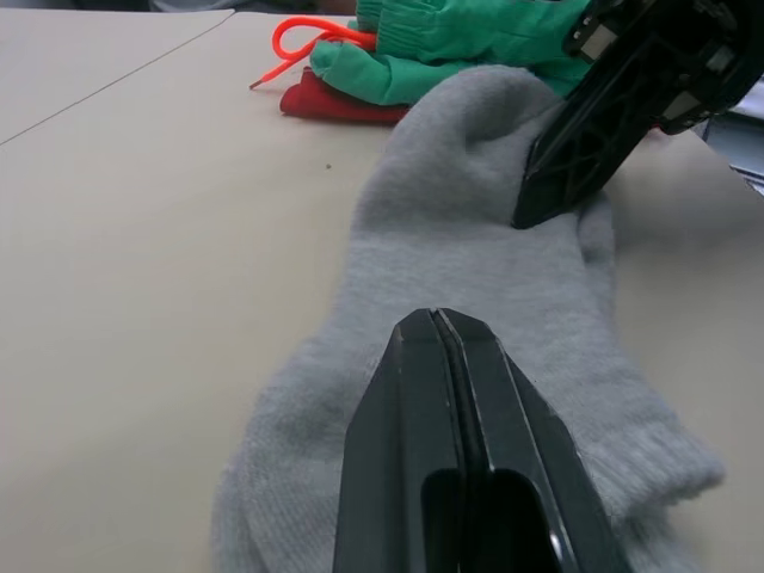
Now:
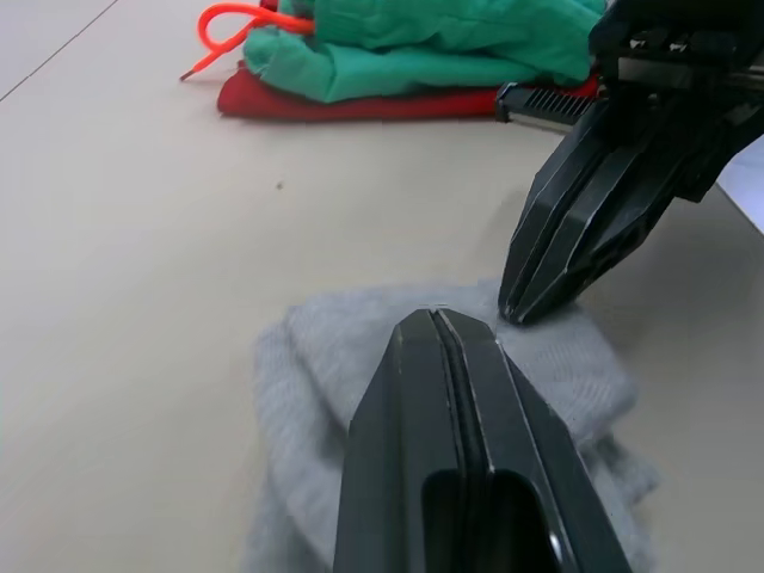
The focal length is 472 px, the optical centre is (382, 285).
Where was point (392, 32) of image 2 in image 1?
[446, 46]
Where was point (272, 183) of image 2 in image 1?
[324, 165]
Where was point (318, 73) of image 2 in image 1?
[375, 77]
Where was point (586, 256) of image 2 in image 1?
moved
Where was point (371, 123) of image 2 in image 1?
hidden
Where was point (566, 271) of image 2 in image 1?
moved
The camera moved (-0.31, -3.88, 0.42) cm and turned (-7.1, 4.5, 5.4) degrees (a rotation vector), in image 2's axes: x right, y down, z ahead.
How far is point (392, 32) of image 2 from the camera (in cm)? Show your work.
Match in image 1: (446, 46)
Lens distortion: small
Without the rotation = (446, 46) rotated by (7.1, -4.5, -5.4) degrees = (385, -35)
Shift in y = -35 - 32 = -67 px
Pixels from centre = -35 - 285 = -320 px
Depth = (focal length * move down - pixels from centre * move ahead) / shift = (472 * (-3.88) - (-320) * 0.42) / (-67) = (-1831.36 - (-134.4)) / (-67) = -1696.96 / (-67) = 25.3 cm
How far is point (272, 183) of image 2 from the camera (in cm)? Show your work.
Match in image 1: (324, 165)
Lens distortion: small
Without the rotation = (324, 165) rotated by (7.1, -4.5, -5.4) degrees = (268, 106)
Shift in y = 106 - 183 = -77 px
Pixels from centre = 106 - 285 = -179 px
Depth = (focal length * move down - pixels from centre * move ahead) / shift = (472 * (-3.88) - (-179) * 0.42) / (-77) = (-1831.36 - (-75.18)) / (-77) = -1756.18 / (-77) = 22.8 cm
